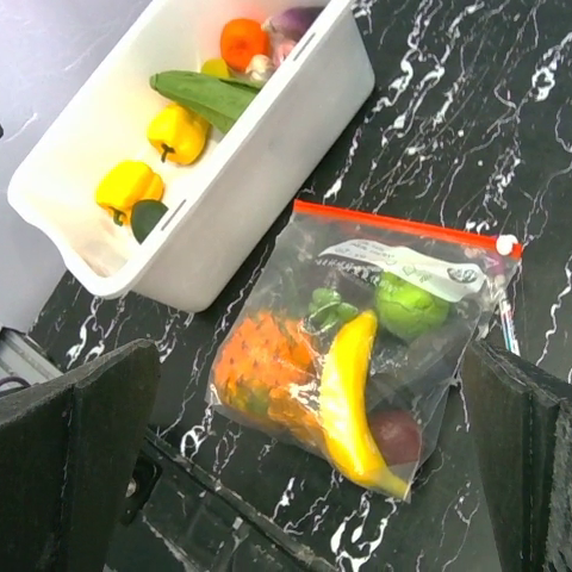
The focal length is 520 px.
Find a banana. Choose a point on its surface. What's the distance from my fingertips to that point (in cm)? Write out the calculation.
Where the fingertips would meet: at (309, 351), depth ≈ 14.9 cm
Banana: at (353, 452), depth ≈ 38.4 cm
Forward = object depth − fingertip depth = 38.4 − 14.9 = 23.5 cm
Right of the fingertips ≈ 2.0 cm
Down from the fingertips ≈ 10.2 cm
Distance = √(forward² + right² + down²) = √(23.5² + 2.0² + 10.2²) = 25.7 cm
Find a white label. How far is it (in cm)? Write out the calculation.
Pixel: (451, 280)
Opposite edges: (326, 249), (481, 287)
Size in the image = √((481 − 326)² + (287 − 249)²) = 160 px
Real size ≈ 14.5 cm
Depth = focal length × real size ÷ size in the image = 520 × 14.5 ÷ 160 = 47.1 cm
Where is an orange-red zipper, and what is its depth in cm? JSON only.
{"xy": [483, 241], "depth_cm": 44.3}
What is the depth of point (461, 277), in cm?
42.8
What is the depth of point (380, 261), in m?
0.449
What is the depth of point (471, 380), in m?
0.143
